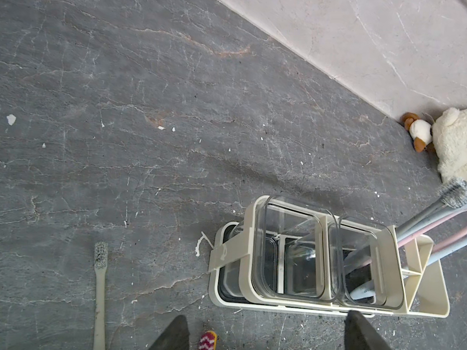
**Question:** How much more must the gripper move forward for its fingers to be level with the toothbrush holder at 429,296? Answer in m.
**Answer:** About 0.145 m, forward only.

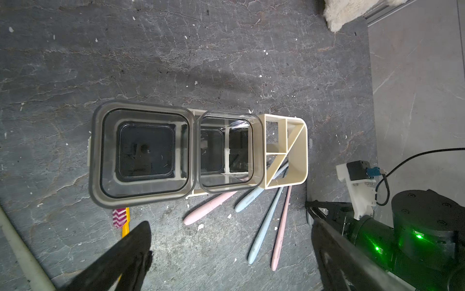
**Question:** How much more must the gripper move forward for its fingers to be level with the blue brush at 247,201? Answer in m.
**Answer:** About 0.154 m, forward only.

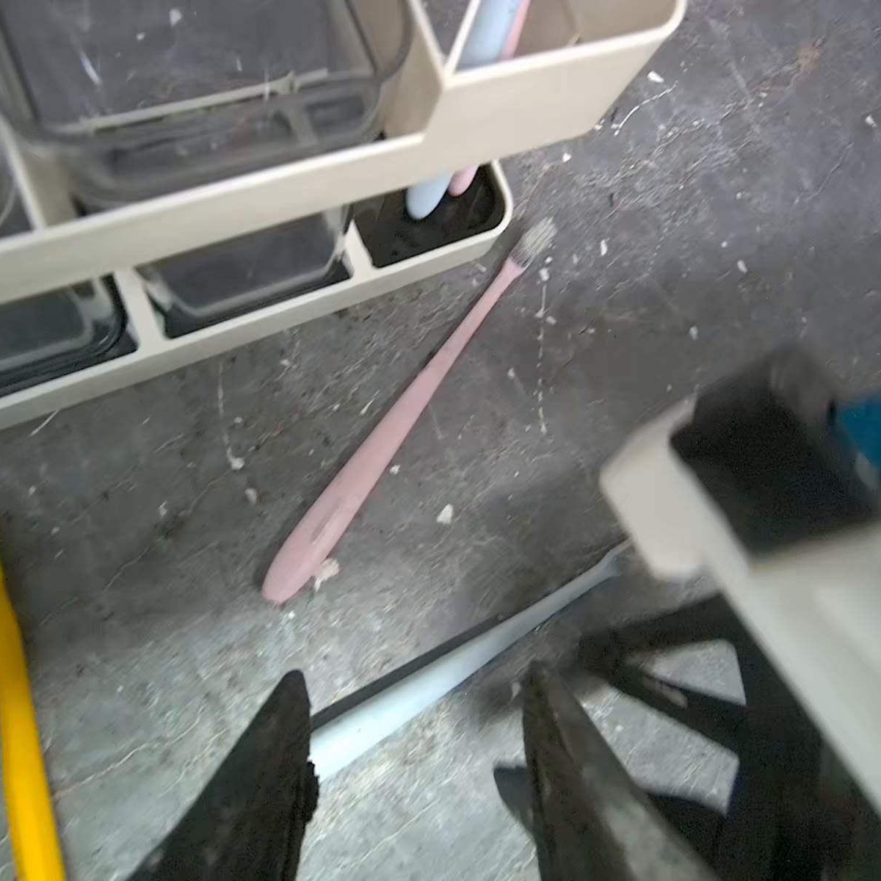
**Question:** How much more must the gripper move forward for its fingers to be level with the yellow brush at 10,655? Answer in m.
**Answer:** About 0.045 m, forward only.

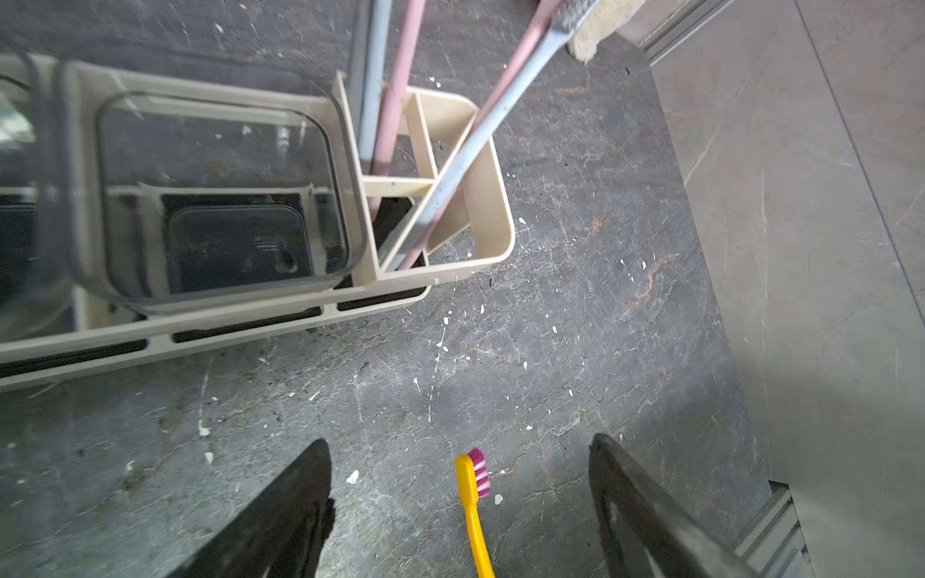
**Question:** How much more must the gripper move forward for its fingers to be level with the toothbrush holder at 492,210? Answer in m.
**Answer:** About 0.103 m, forward only.

